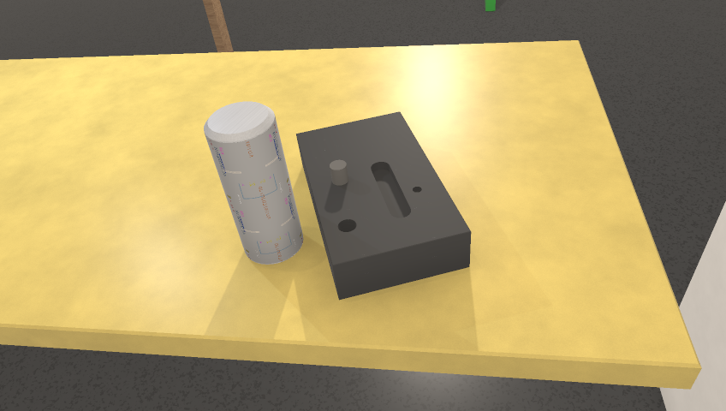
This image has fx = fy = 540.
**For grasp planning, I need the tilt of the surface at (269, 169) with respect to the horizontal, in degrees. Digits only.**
90

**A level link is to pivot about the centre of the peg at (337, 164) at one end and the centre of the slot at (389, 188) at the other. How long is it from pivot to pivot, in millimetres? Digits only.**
47

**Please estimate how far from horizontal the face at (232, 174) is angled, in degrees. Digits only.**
90

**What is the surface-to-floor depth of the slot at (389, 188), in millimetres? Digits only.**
9

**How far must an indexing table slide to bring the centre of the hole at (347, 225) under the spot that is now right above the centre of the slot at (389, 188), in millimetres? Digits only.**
57

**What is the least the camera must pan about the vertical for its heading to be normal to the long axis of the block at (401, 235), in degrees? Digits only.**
76

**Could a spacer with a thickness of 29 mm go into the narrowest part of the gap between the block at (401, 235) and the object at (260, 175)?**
no

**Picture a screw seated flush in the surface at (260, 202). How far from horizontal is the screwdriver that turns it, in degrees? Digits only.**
0

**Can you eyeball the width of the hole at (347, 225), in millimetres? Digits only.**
15

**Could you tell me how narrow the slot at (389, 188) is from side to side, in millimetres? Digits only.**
18

